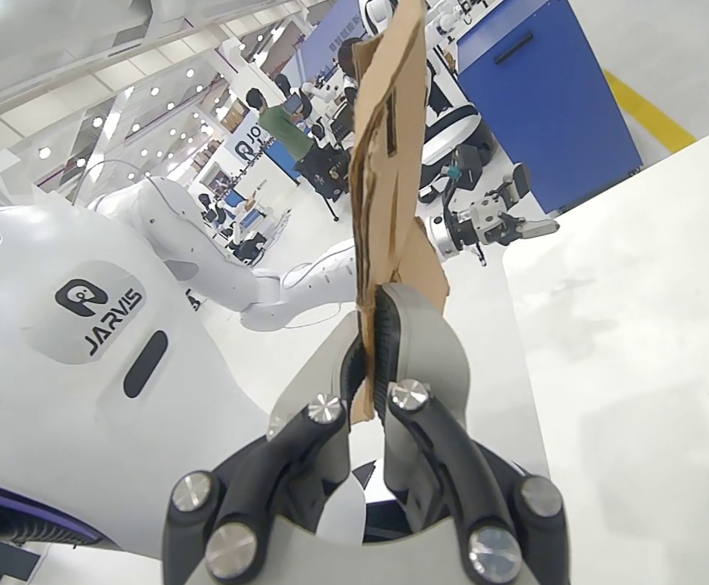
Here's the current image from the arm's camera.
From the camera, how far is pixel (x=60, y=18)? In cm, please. 406 cm
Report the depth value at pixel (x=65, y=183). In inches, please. 194 in
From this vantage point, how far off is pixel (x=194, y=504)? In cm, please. 7 cm
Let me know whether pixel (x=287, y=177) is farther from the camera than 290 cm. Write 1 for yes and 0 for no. 1
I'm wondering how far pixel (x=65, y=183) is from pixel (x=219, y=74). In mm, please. 2987 mm
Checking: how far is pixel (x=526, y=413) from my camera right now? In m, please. 1.18 m
